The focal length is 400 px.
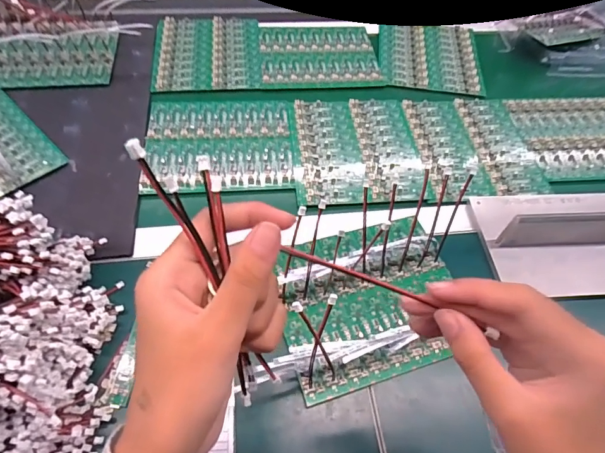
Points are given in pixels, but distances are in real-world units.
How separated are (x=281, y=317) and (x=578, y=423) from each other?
14.4 centimetres

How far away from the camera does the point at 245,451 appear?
1.146ft

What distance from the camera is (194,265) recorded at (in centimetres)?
19.0

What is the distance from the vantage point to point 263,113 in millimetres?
586

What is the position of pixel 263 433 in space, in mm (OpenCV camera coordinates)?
(-35, 184, 358)

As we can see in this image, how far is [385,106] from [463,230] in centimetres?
22.4

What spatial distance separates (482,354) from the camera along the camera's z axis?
19.2 cm

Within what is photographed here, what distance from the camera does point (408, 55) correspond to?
0.681m

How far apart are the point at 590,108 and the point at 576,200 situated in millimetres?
212

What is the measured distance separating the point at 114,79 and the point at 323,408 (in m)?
0.553

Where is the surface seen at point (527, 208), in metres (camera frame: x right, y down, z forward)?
(0.277, -0.022, 0.497)

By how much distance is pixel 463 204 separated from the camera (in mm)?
514

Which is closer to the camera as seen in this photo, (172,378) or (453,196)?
(172,378)

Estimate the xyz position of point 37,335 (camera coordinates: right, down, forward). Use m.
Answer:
(-0.220, 0.091, 0.335)

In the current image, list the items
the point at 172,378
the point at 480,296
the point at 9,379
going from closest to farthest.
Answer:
1. the point at 172,378
2. the point at 480,296
3. the point at 9,379

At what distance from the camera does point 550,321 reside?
0.605 ft

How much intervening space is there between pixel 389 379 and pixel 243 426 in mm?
141

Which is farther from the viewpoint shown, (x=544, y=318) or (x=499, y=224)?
(x=499, y=224)

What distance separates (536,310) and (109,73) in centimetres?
65.4

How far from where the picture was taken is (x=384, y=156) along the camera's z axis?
0.546 m

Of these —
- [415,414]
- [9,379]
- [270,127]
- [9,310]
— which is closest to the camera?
[9,379]

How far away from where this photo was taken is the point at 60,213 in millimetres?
475

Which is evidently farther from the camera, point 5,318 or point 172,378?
point 5,318
